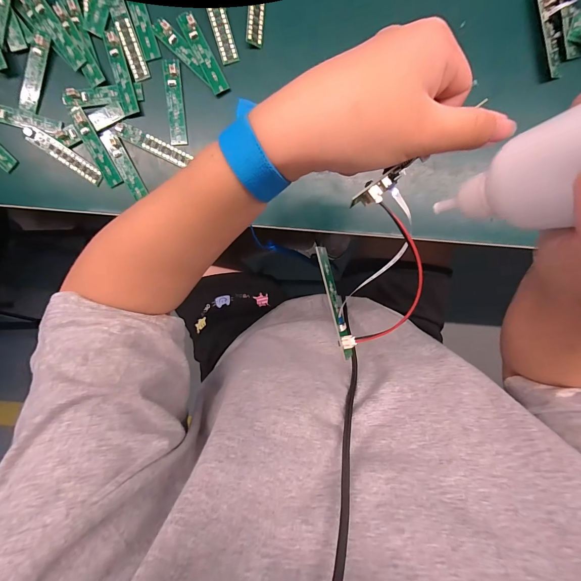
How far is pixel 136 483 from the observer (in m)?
0.15

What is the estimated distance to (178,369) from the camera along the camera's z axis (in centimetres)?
22.4

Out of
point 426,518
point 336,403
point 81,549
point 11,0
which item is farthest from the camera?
point 11,0

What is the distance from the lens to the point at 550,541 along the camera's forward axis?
16.3cm

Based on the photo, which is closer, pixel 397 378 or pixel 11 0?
pixel 397 378

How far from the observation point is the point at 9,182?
0.50 meters

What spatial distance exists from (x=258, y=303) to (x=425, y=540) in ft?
1.33

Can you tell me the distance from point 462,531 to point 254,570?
0.12 m

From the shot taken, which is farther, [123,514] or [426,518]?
[426,518]

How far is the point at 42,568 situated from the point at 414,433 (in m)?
0.21

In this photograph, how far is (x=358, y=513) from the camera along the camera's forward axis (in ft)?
0.59

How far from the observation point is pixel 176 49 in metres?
0.31

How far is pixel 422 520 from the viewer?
17.3 centimetres

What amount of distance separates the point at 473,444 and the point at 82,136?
0.46 meters

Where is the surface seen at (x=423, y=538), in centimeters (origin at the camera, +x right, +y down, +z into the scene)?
(7.6, 14.2, 16.9)

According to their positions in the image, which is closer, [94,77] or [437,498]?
[437,498]

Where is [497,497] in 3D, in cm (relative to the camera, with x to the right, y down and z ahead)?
(12.8, 12.8, 18.2)

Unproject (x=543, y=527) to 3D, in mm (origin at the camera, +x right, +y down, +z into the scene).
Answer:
(143, 134, 167)

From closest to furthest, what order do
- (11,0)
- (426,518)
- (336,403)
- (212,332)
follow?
(426,518)
(336,403)
(11,0)
(212,332)

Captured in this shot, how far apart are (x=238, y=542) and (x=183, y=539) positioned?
3.2 centimetres

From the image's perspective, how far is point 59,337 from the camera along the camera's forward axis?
0.19 metres

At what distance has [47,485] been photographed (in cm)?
14.0

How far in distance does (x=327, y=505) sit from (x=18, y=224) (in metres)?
1.03
